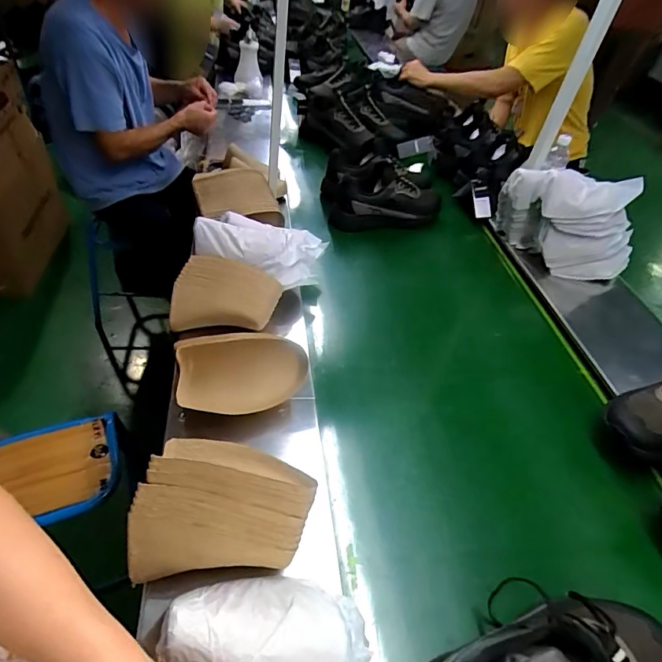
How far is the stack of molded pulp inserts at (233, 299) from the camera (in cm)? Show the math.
Endpoints: (171, 295), (282, 295)
Real span ≈ 20.2 cm
Span in pixels = 282 − 171 = 111 px
Focal length ≈ 450 px
Depth = focal length × real span ÷ span in pixels = 450 × 20.2 ÷ 111 = 81.9 cm
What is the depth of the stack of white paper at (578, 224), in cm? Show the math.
Endpoints: (494, 226), (631, 227)
Real span ≈ 32.4 cm
Span in pixels = √((631 − 494)² + (227 − 226)²) = 137 px
Depth = focal length × real span ÷ span in pixels = 450 × 32.4 ÷ 137 = 106.4 cm
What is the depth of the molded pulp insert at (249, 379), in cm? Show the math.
Endpoints: (178, 374), (307, 374)
Real span ≈ 19.3 cm
Span in pixels = 307 − 178 = 129 px
Depth = focal length × real span ÷ span in pixels = 450 × 19.3 ÷ 129 = 67.3 cm
